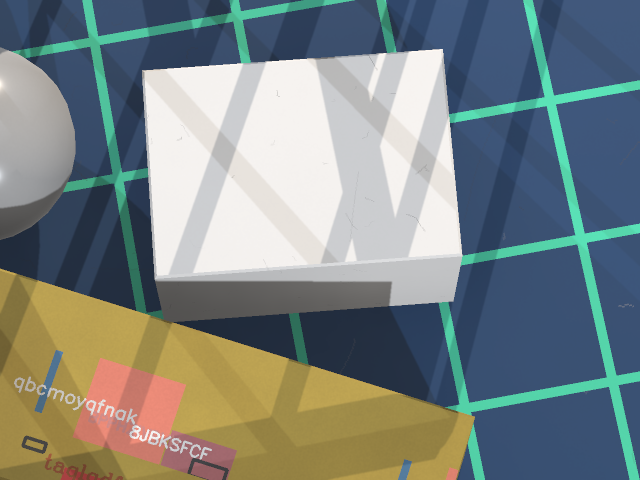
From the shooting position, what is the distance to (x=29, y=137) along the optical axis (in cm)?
86.5

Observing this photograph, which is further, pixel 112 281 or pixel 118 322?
pixel 112 281

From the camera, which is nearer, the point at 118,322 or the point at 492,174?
the point at 118,322

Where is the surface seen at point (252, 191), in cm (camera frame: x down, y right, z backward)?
(-1.6, -2.2, -85.9)

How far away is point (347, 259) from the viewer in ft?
2.80

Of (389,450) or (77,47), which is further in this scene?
(77,47)

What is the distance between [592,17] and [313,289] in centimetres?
14.9

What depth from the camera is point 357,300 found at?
899 millimetres

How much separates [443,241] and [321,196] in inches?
1.66

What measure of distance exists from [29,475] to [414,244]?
0.471 ft

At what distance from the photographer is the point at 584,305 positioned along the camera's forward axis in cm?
91.1

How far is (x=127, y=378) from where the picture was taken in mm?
833

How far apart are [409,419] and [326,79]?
0.12m

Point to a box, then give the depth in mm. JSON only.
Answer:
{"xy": [301, 185], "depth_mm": 859}

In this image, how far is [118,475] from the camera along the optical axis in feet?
2.71

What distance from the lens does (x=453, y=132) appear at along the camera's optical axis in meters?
0.93

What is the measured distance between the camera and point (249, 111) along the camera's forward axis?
0.87 m

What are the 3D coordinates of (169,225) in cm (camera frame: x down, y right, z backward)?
(-0.5, -4.9, -85.6)
